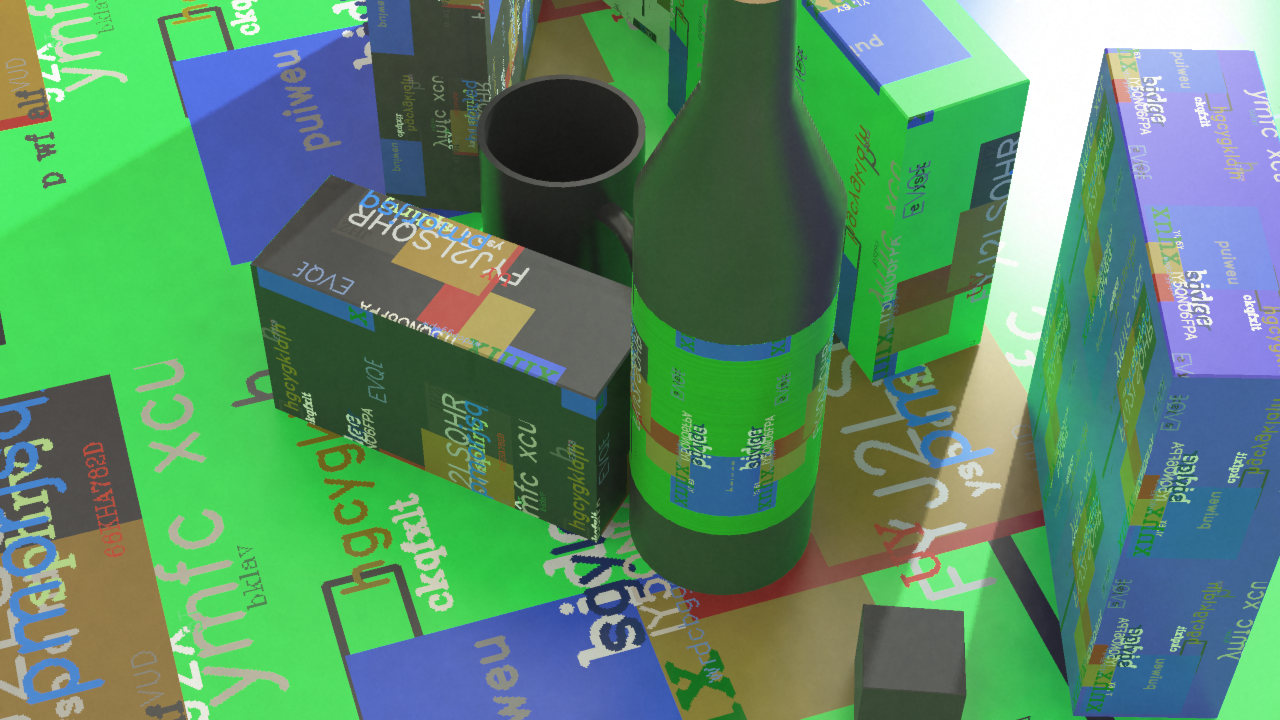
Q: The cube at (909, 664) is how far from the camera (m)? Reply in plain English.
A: Roughly 0.80 meters from the viewpoint.
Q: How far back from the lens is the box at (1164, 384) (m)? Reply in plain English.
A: Its depth is about 0.69 meters.
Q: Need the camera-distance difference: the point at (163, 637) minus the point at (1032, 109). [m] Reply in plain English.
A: Looks like -0.22 meters.
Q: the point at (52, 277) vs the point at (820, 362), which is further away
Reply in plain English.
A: The point at (52, 277), by depth.
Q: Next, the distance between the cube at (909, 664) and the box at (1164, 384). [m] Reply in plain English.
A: approx 0.17 meters
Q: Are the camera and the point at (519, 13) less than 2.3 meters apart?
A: Yes.
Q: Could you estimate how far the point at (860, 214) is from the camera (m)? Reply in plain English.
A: That's 0.90 meters.
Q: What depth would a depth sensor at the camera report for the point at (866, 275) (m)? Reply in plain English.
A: The point at (866, 275) sits about 0.91 meters away.
